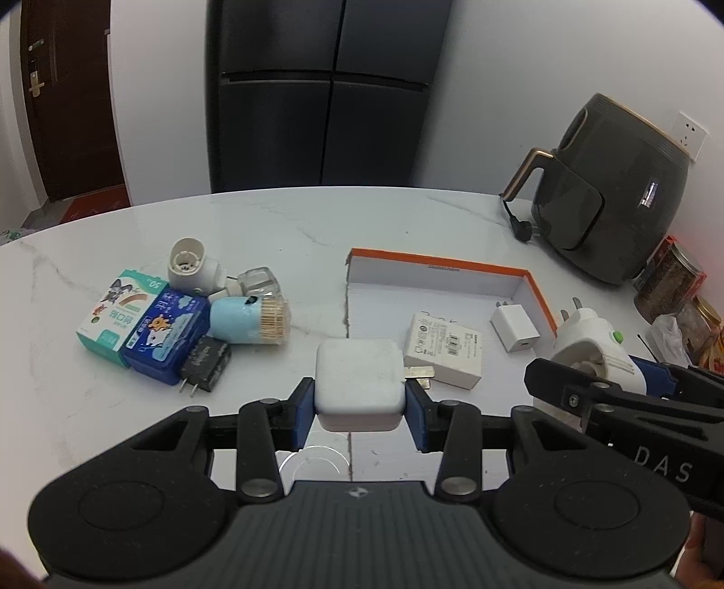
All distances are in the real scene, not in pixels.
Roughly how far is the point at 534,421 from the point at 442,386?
0.229 m

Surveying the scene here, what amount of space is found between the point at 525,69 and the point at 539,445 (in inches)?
43.19

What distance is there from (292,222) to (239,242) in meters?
0.083

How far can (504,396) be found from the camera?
1.023ft

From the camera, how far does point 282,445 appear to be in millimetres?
101

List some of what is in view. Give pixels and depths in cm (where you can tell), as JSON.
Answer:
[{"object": "clear cube", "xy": [257, 282]}, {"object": "orange-rimmed white box", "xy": [434, 265], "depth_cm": 37.7}, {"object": "light blue toothpick holder", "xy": [249, 319], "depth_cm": 28.5}, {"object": "dark air fryer", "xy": [607, 190], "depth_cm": 38.9}, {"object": "black plug adapter", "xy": [203, 362], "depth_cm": 26.9}, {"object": "small white charger", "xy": [513, 326], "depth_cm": 34.6}]

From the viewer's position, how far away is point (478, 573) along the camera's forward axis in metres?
0.038

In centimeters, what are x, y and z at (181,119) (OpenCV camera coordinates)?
(-61.8, -65.5, 90.4)

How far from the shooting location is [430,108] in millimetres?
1225

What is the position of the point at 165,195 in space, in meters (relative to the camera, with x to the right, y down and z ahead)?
(-0.756, -0.445, 1.096)

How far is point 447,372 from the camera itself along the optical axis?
0.302 meters

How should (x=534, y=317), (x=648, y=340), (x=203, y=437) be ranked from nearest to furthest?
(x=203, y=437) < (x=534, y=317) < (x=648, y=340)

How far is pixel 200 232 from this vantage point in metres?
0.418

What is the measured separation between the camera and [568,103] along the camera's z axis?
0.645 m

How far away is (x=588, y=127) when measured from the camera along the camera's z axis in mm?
391

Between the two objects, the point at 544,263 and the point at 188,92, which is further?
the point at 188,92

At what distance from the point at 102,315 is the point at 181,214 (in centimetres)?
22.9

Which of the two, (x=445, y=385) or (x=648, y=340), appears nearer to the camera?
(x=445, y=385)
